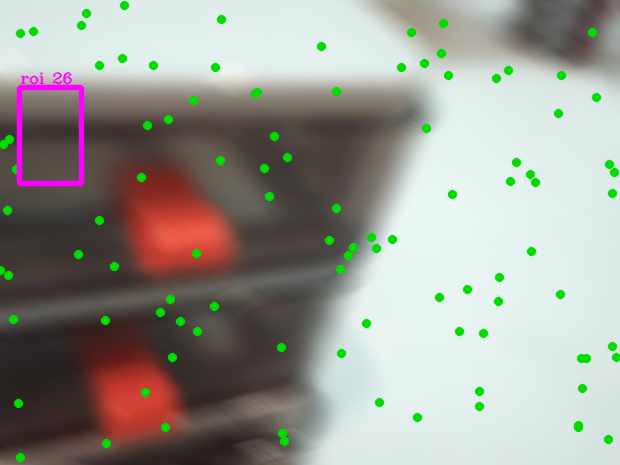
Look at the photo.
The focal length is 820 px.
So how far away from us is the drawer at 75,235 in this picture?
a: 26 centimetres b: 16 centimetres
b
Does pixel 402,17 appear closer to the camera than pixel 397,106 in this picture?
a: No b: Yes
a
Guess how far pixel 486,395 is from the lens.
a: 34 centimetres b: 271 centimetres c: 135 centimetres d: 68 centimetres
a
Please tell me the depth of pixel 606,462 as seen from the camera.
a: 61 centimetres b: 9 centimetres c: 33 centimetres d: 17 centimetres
c
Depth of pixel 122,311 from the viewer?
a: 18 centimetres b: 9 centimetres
a
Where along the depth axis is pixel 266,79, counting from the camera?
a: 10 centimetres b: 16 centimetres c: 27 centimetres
b
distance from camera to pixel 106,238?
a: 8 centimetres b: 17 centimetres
b
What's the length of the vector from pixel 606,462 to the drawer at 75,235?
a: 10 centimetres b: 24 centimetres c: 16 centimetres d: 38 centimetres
b
